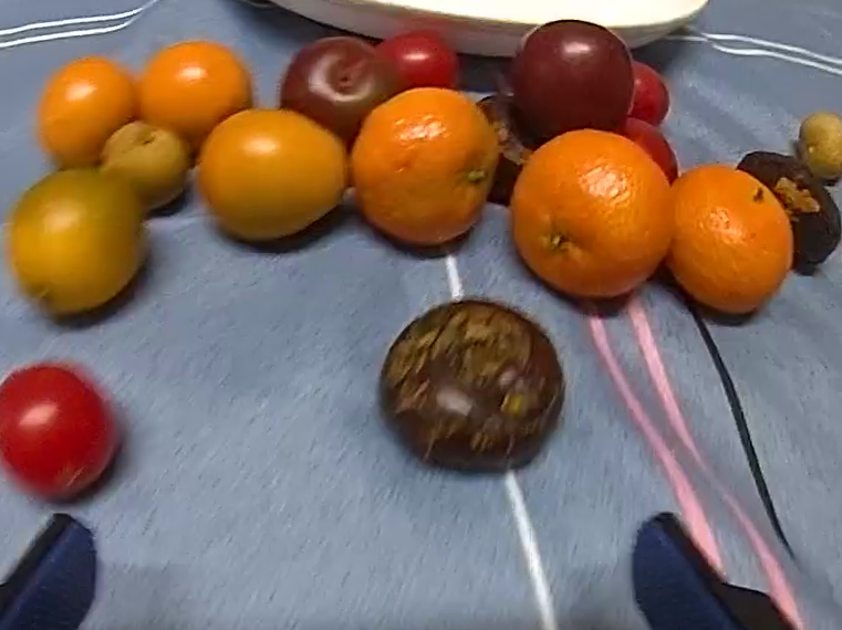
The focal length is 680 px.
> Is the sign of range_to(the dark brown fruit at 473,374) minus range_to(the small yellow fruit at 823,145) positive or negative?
Negative.
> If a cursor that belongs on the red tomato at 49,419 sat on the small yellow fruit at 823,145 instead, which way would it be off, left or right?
Right.
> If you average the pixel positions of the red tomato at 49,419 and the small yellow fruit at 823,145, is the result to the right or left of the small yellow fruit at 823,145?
Left.
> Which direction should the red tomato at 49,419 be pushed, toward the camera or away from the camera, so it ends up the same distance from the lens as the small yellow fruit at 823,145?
Away from the camera.
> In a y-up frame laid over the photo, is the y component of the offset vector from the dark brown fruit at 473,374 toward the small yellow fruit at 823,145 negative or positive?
Positive.
